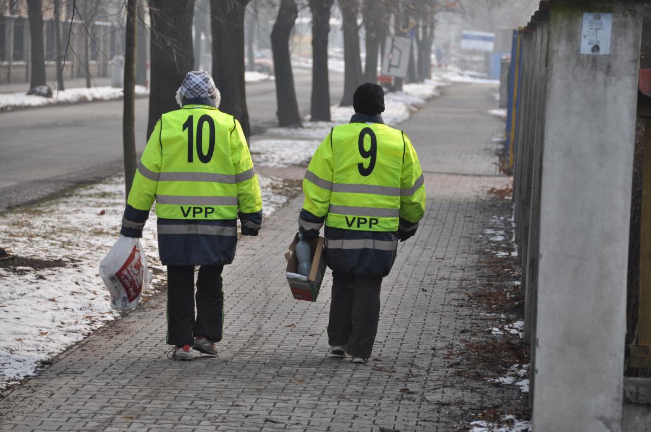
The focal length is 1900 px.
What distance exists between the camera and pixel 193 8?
25.4 m

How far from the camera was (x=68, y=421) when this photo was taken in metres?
8.85

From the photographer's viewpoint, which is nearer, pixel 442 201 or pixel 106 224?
pixel 106 224

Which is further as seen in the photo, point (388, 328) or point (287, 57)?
point (287, 57)

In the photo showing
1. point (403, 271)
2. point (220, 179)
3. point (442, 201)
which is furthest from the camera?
point (442, 201)

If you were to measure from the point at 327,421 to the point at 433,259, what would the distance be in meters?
9.35

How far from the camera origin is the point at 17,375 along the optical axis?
34.0 ft

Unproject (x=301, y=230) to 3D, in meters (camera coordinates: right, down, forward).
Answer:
(-0.14, 0.08, 10.99)

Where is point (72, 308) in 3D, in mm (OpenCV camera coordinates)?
(-1773, 650, 13297)

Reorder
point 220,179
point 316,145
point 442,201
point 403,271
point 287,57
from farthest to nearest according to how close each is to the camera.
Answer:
point 287,57 > point 316,145 > point 442,201 > point 403,271 > point 220,179

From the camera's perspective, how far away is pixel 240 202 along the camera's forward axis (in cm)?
1114

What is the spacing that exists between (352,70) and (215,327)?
54.4 metres

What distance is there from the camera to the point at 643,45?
11.4 m

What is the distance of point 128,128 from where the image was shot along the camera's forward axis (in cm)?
1994

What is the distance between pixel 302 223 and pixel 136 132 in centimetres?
3313

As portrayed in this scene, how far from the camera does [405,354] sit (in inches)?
455

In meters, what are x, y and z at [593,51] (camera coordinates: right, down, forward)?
(1.09, -0.67, 7.71)

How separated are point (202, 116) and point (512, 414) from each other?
2826 millimetres

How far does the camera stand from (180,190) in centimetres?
1082

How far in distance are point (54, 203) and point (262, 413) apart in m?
14.5

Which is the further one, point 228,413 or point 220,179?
point 220,179

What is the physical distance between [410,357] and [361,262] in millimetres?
852

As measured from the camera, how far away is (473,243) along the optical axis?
20.0 m
